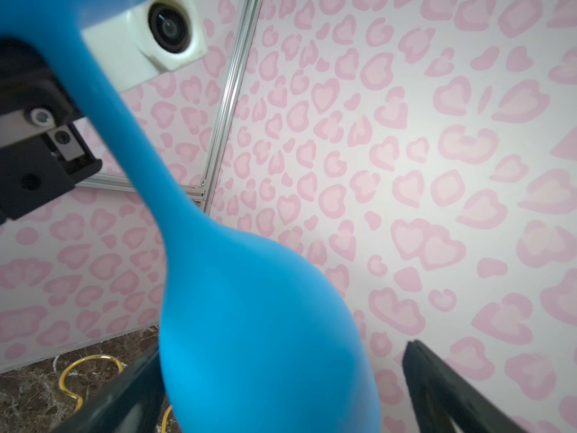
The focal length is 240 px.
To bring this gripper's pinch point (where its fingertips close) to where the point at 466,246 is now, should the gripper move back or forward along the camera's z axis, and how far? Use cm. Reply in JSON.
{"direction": "forward", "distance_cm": 31.2}

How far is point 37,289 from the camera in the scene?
53.6 cm

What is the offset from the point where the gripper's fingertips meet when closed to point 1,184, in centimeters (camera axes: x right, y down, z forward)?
(-12.0, -6.4, 0.8)

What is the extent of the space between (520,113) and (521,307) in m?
0.28

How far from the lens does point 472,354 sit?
391 millimetres

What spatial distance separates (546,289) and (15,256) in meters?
0.94

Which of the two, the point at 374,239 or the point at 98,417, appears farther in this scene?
the point at 374,239

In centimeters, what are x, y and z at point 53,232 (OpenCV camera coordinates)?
(-51.7, 3.3, 52.6)

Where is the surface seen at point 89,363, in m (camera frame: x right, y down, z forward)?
(-0.460, 0.319, 0.552)

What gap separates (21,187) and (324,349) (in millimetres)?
143

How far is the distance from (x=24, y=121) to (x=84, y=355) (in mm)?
702

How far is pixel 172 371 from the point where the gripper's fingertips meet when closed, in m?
0.04

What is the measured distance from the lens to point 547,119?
360mm

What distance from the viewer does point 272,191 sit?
641 millimetres

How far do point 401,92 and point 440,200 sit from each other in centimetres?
21.0

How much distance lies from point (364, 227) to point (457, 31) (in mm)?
359

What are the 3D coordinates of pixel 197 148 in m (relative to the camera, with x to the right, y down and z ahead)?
(-0.268, -0.188, 0.713)

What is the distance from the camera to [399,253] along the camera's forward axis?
463mm

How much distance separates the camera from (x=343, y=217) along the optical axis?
52.9 centimetres

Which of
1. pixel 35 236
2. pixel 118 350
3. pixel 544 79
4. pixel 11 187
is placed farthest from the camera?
pixel 118 350

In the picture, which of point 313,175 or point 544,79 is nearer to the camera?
point 544,79

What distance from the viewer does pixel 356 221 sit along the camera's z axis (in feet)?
1.68

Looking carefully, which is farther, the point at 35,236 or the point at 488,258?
the point at 35,236

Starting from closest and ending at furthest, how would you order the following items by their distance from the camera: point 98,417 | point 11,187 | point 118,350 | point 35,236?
1. point 98,417
2. point 11,187
3. point 35,236
4. point 118,350

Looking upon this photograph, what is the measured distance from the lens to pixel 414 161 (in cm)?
45.8

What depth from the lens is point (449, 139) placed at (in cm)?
42.8

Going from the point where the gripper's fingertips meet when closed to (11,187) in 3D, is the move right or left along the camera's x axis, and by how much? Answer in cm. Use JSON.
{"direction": "left", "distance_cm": 11.9}
